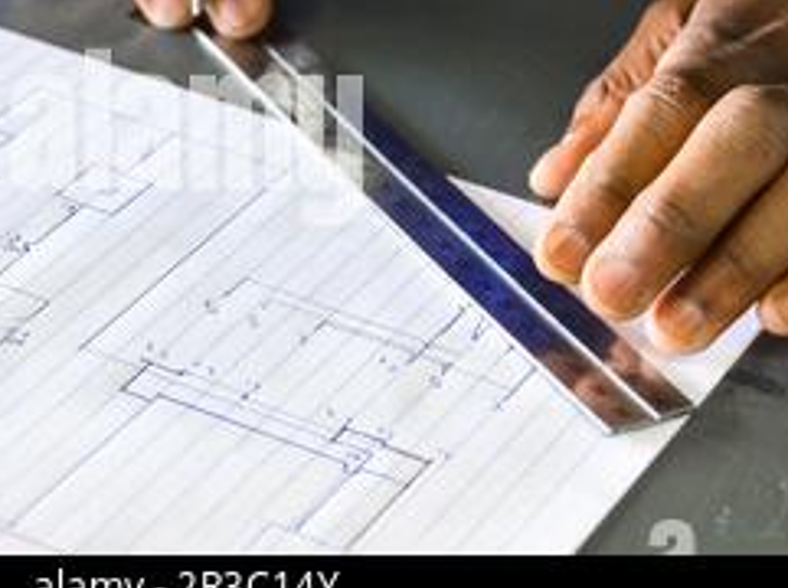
Measured from the camera, the metal ruler seen at column 459, row 240 is 80.8 centimetres away.
